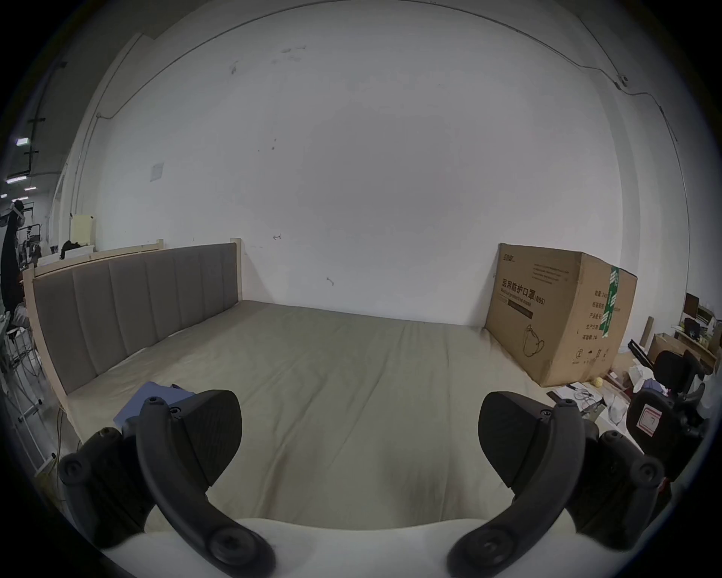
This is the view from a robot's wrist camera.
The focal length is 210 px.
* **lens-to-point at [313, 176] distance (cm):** 105.3
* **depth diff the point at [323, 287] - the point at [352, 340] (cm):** 32.2
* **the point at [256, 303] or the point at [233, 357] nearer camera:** point at [233, 357]
